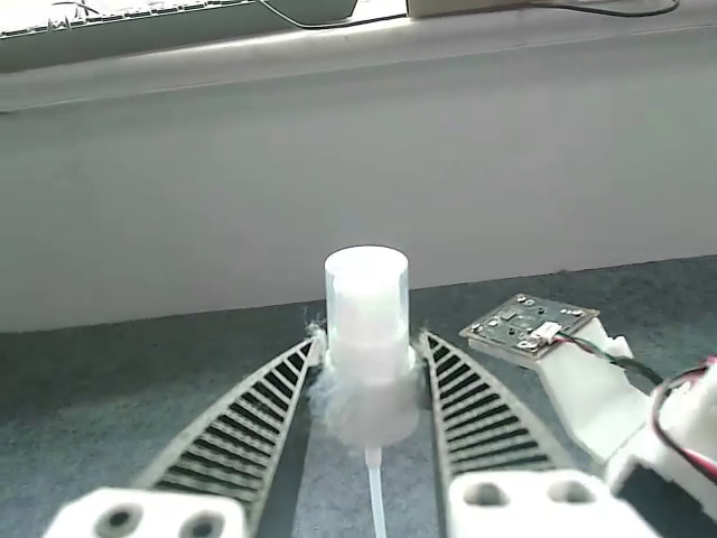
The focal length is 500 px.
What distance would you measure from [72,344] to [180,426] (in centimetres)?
20.1

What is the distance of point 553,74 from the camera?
435mm

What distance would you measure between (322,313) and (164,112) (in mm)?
245

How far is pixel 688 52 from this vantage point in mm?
422

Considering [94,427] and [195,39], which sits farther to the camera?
[94,427]

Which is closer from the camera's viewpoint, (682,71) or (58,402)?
(682,71)

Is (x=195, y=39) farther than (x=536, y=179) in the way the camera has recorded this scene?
No

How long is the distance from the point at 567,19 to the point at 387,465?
36.3cm

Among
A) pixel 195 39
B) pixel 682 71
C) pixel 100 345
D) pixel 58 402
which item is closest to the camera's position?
pixel 195 39

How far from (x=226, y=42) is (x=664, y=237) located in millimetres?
459

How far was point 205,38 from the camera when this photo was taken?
39.3 centimetres

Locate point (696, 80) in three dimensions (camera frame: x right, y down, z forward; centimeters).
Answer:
(29.0, -16.3, 43.4)

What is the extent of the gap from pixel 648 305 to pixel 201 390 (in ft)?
1.412

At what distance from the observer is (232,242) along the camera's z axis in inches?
20.54

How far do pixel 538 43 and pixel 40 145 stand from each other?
0.437m

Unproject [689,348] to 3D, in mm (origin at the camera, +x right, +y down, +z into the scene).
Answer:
(285, 67, 437)

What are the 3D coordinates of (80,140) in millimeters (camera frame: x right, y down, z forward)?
(-251, -117, 457)

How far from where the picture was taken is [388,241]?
524 millimetres

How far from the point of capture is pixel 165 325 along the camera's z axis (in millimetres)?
557

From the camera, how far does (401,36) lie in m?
0.385

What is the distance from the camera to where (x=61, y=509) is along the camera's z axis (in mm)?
385

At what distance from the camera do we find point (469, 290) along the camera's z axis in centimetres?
53.8

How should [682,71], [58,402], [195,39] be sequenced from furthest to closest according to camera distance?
[58,402] > [682,71] > [195,39]
